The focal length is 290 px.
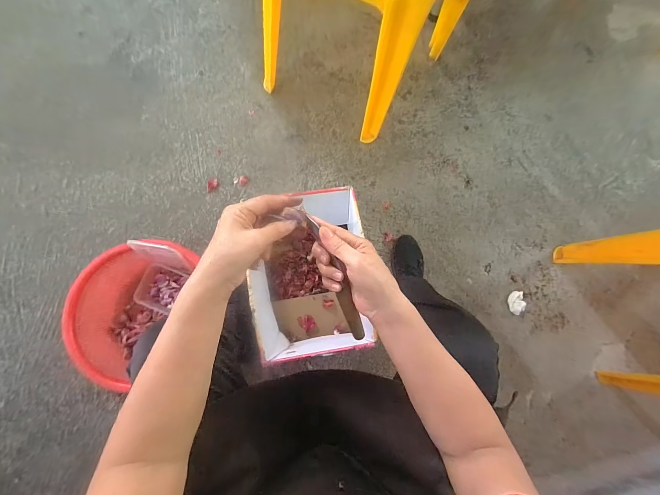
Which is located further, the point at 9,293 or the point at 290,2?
the point at 290,2

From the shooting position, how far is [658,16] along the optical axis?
1.039 metres

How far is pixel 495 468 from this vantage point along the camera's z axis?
0.300 meters

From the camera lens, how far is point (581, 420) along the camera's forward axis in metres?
0.810

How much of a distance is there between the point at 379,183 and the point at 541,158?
0.545 metres

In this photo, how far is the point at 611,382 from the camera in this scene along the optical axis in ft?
2.702

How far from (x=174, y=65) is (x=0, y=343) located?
35.75 inches

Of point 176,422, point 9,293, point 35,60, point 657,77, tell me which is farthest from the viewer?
point 657,77

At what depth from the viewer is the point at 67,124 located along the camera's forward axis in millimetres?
845

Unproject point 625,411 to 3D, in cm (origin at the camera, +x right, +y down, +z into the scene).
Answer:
(82.7, 45.8, 80.2)

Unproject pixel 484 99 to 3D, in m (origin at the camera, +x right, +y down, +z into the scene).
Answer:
(0.519, -0.497, 0.964)

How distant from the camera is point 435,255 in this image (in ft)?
2.860

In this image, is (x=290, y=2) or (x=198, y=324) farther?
(x=290, y=2)

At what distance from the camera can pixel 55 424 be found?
71.7 cm

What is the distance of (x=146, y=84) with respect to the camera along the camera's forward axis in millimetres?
879

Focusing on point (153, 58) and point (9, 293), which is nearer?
point (9, 293)

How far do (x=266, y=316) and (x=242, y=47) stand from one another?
0.854m

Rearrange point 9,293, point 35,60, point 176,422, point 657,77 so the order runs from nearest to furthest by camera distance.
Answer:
point 176,422 → point 9,293 → point 35,60 → point 657,77

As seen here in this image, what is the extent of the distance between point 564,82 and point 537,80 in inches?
4.06

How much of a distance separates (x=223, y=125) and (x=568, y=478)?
1372 millimetres

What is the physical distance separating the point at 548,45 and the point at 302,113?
93.0 centimetres

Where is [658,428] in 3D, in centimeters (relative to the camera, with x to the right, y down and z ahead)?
(90.4, 49.8, 79.1)

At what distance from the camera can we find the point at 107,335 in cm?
73.6
